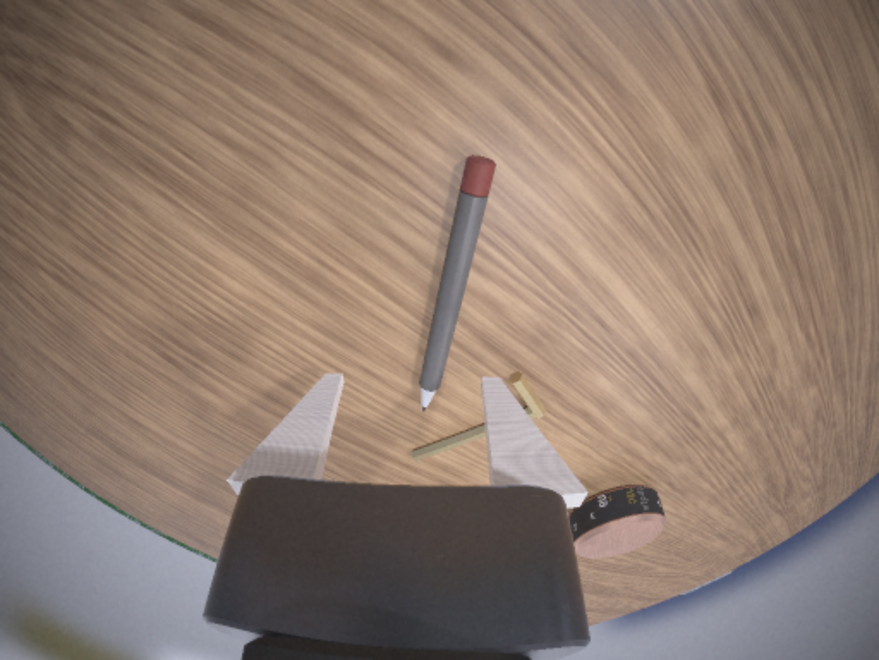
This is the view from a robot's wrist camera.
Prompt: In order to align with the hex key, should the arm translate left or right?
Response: right

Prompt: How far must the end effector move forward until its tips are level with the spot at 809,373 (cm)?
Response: about 3.0 cm

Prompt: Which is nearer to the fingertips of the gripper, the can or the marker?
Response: the marker

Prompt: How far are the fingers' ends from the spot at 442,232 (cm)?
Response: about 6.2 cm

